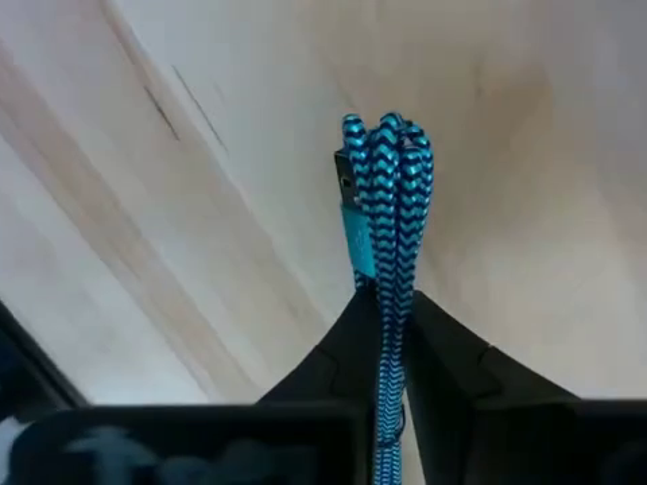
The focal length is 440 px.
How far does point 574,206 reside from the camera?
101mm

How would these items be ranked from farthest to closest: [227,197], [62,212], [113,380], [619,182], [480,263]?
1. [113,380]
2. [62,212]
3. [227,197]
4. [480,263]
5. [619,182]

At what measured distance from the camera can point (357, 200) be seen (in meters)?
0.094

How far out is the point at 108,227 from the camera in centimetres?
16.0

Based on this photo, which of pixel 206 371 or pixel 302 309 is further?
pixel 206 371

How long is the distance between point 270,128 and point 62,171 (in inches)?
3.28

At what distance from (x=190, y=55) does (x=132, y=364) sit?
0.427 ft

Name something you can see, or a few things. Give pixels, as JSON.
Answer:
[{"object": "bundled strands", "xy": [388, 288]}, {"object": "coiled blue-and-black braided USB cable", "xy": [384, 201]}]

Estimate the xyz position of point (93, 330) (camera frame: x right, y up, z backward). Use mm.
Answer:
(-95, -37, -189)

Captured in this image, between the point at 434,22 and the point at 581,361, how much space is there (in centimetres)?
9.7

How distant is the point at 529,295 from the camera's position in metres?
0.114

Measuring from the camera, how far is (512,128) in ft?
0.324

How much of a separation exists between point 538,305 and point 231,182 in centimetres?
9.4

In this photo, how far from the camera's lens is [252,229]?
0.453ft

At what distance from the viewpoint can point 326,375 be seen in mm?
65

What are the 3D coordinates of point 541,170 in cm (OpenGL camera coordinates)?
(5.2, 1.7, -10.0)

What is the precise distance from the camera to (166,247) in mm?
154

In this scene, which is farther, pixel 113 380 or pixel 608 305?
pixel 113 380
